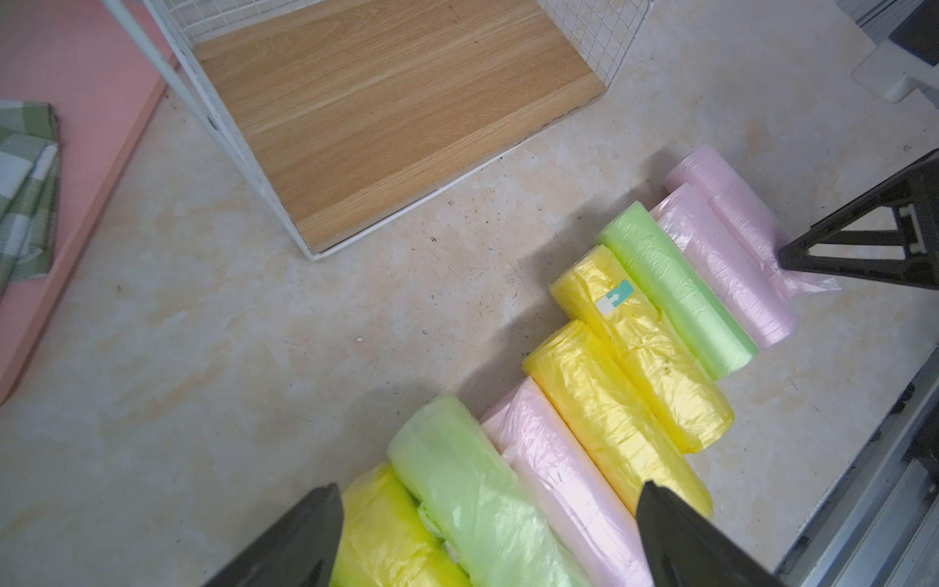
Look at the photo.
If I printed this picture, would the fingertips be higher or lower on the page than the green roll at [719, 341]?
The fingertips are lower in the picture.
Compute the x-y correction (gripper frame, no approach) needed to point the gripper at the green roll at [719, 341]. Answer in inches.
The in-plane displacement from the gripper axis to the green roll at [719, 341] amounts to 6 inches to the right and 1 inch down.
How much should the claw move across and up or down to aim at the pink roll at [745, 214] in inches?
Move the gripper 8 inches to the right and 1 inch up.
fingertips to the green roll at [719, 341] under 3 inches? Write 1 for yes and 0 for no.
0
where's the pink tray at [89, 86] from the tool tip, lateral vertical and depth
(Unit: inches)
The move is 11 inches to the left, 5 inches up and 9 inches forward.
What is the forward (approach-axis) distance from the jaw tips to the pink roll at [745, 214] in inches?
That'd be 8 inches.
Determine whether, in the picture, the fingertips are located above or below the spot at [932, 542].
In the picture, the fingertips are above the spot at [932, 542].
